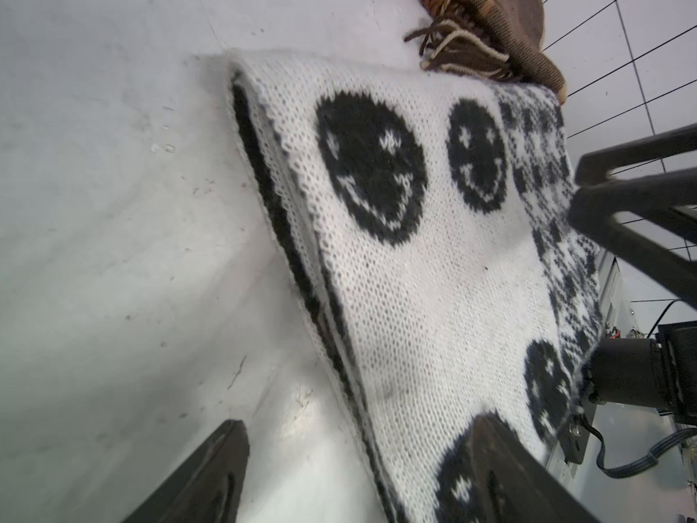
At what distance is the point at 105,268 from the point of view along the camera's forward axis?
0.095 meters

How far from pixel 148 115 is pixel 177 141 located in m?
0.012

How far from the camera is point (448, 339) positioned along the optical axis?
0.142m

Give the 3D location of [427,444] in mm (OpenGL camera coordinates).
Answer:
(34, -73, -127)

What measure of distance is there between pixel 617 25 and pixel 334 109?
57.9 cm

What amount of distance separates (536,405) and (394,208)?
0.159 metres

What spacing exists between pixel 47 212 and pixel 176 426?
7.7 cm

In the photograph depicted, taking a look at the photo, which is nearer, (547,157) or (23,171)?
(23,171)

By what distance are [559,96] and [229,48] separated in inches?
12.90

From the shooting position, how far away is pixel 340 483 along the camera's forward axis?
13.8cm

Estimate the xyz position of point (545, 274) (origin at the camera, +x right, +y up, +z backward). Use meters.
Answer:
(0.151, -0.009, -0.229)

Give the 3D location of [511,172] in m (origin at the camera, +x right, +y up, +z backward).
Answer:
(0.116, 0.060, -0.213)

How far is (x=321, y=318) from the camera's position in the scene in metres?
0.127

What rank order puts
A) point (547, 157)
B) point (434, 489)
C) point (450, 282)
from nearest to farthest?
point (434, 489) → point (450, 282) → point (547, 157)

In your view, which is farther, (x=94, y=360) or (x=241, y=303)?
(x=241, y=303)

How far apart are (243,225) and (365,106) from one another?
0.233ft

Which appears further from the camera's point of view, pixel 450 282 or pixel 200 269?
pixel 450 282

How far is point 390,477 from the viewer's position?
0.117m

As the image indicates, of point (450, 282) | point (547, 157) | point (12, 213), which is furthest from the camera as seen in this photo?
point (547, 157)

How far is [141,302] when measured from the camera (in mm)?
100

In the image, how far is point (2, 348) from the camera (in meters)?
0.079

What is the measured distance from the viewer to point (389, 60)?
0.694 feet

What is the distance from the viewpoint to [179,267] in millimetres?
109
